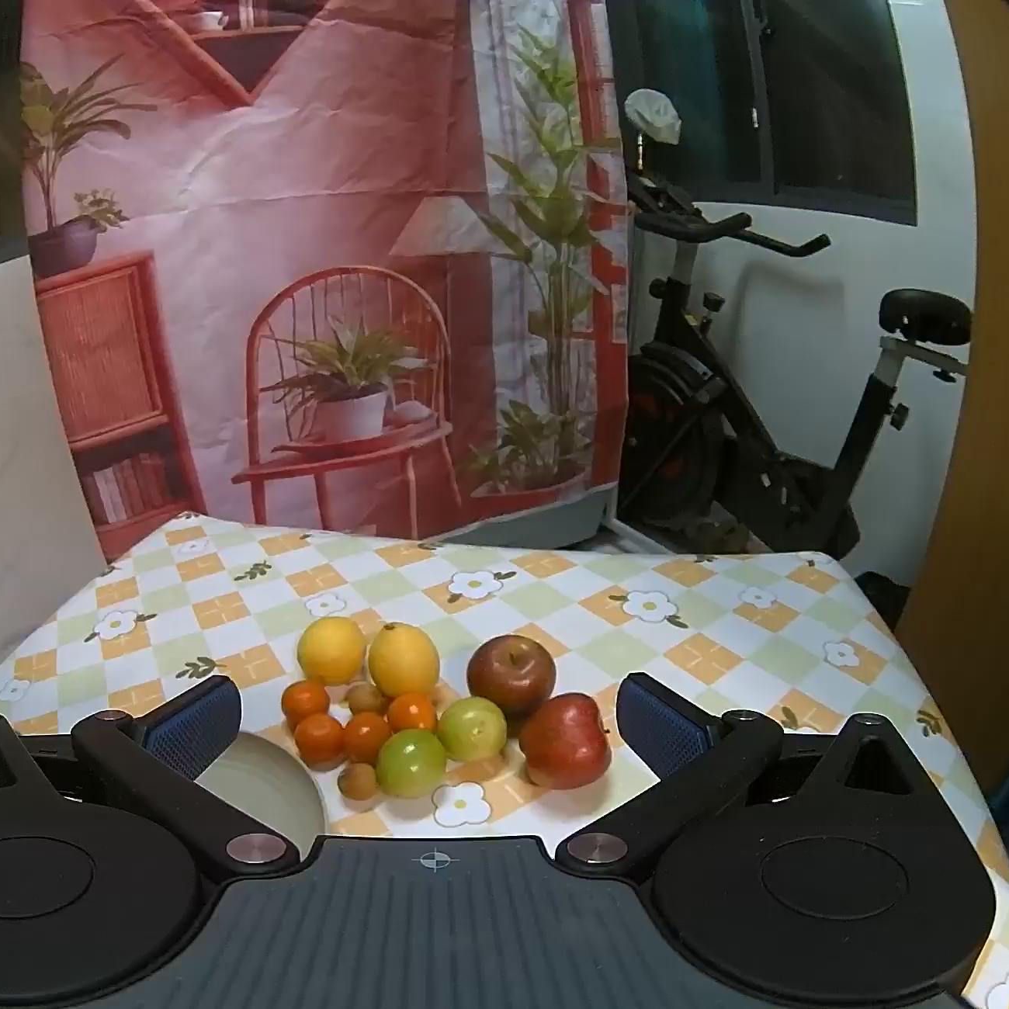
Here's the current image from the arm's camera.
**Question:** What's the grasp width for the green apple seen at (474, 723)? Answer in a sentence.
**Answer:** The breadth of the green apple seen at (474, 723) is about 46 mm.

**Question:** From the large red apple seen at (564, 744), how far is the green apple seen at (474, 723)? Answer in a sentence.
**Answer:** distance from the large red apple seen at (564, 744) to the green apple seen at (474, 723) is roughly 64 mm

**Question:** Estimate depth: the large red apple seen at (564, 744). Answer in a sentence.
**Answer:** Judging by eye, the large red apple seen at (564, 744) is 338 mm from the camera.

